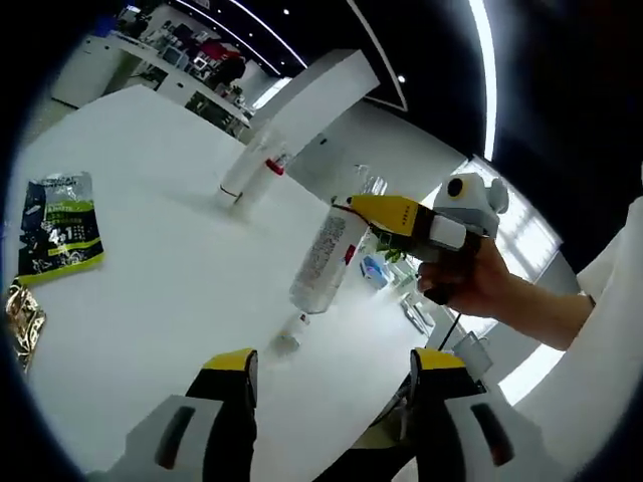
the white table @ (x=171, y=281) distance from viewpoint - 7.0 inches.
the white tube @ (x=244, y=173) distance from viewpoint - 13.7 inches.
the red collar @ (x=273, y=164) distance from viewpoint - 14.2 inches.
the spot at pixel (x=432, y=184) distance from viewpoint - 94.8 inches.
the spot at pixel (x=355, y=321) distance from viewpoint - 18.2 inches.
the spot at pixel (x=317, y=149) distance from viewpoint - 131.3 inches.
